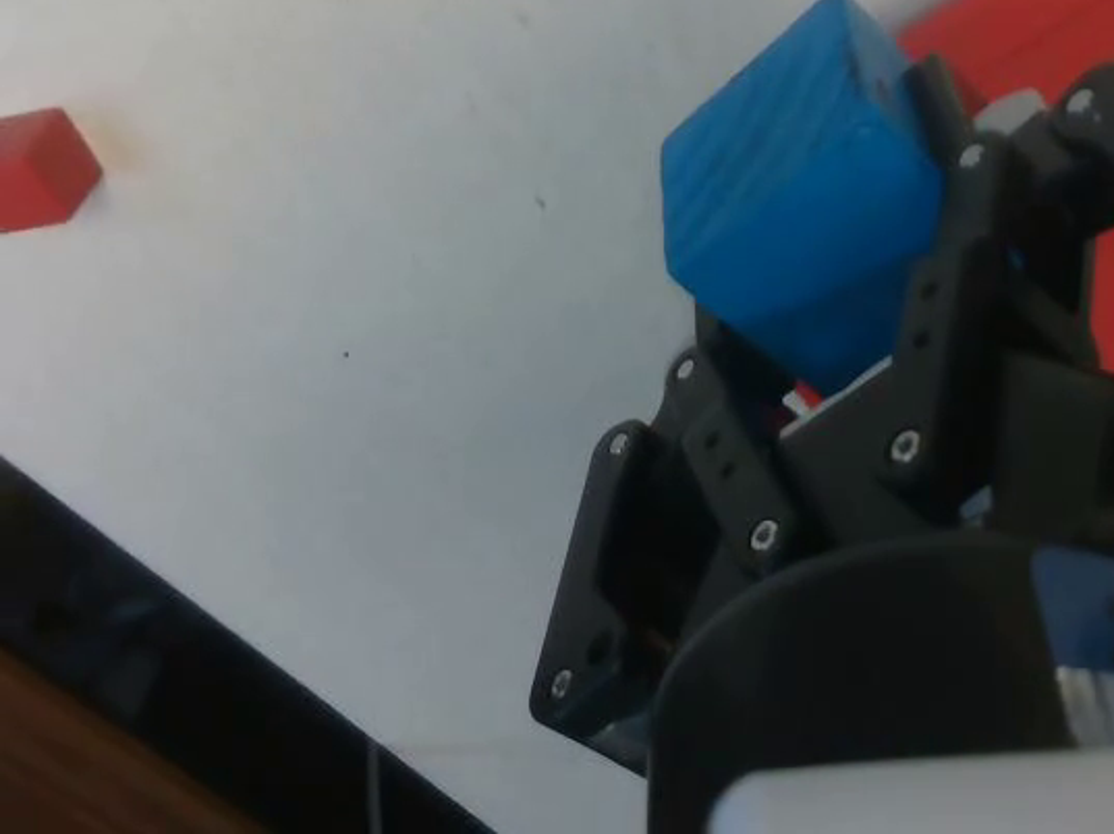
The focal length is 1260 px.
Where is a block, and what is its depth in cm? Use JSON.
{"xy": [48, 164], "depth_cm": 42.6}
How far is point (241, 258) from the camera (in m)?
0.476
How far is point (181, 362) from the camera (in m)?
0.514
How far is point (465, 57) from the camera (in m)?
0.413
